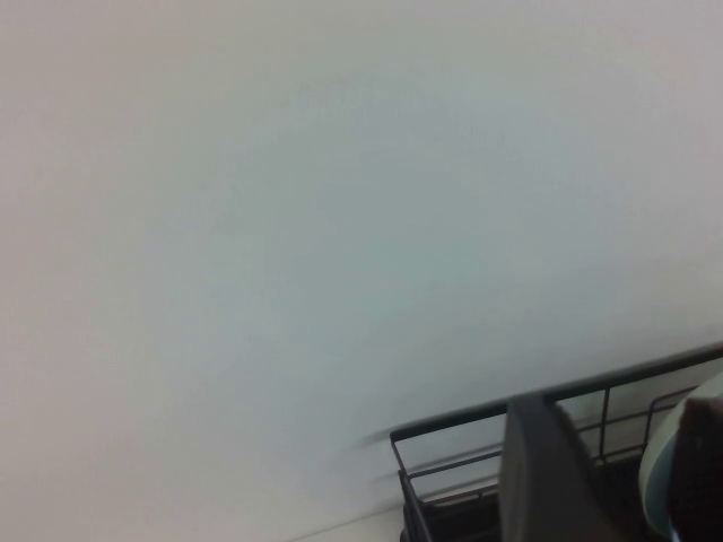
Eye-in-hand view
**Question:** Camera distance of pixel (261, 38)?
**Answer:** Approximately 295mm

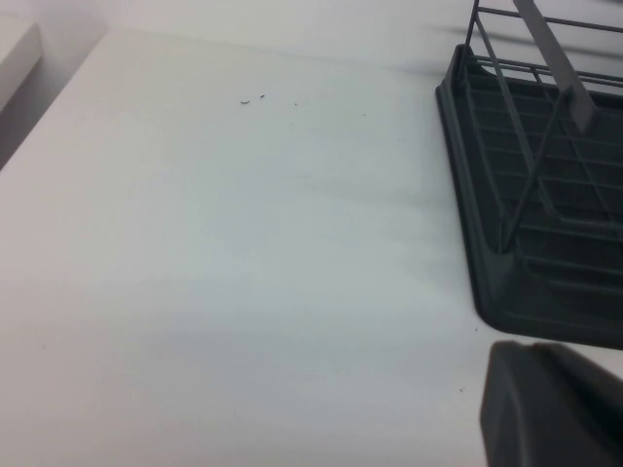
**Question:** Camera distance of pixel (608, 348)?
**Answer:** Approximately 363mm

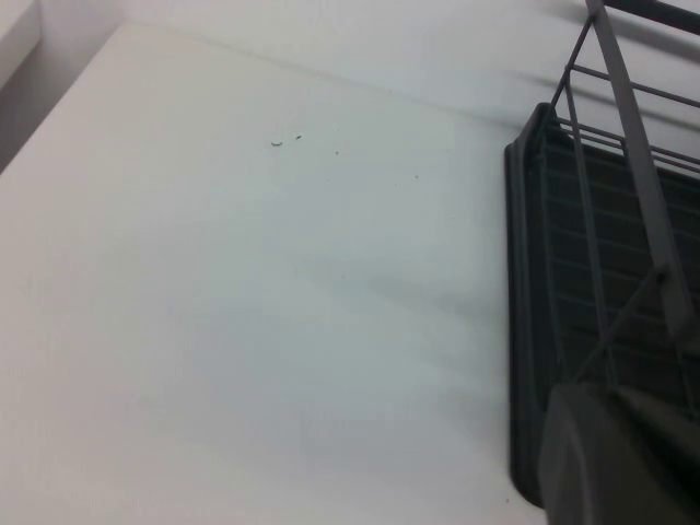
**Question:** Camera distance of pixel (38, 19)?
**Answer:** Approximately 556mm

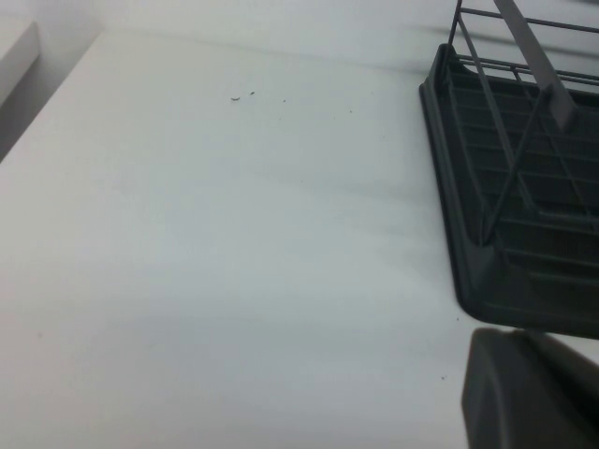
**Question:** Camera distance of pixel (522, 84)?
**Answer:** Approximately 570mm

